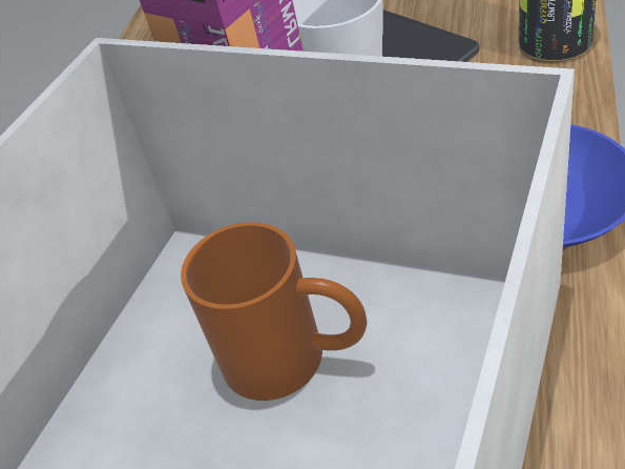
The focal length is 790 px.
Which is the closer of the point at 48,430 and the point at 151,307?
the point at 48,430

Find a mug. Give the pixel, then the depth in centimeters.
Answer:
[270, 325], 45.0 centimeters

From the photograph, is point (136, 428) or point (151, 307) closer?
point (136, 428)

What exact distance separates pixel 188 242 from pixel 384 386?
0.207m

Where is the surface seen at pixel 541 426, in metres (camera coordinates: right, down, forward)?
(0.133, 0.111, 0.453)

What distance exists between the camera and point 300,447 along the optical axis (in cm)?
46.9

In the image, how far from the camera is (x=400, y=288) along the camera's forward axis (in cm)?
54.2

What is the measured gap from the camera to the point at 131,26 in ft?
2.891

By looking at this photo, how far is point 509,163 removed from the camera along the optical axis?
0.458 metres

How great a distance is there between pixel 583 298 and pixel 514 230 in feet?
0.225

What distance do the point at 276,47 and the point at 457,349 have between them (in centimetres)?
23.0

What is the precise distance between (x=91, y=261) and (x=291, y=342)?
0.513 feet

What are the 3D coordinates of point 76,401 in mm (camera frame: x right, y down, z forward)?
(-154, 109, 524)

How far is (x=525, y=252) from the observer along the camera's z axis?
32.3cm

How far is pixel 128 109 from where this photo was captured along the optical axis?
0.547m

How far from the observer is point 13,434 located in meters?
0.488

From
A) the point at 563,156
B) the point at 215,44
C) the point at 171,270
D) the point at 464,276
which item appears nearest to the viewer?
the point at 563,156

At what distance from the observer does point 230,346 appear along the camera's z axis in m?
0.461
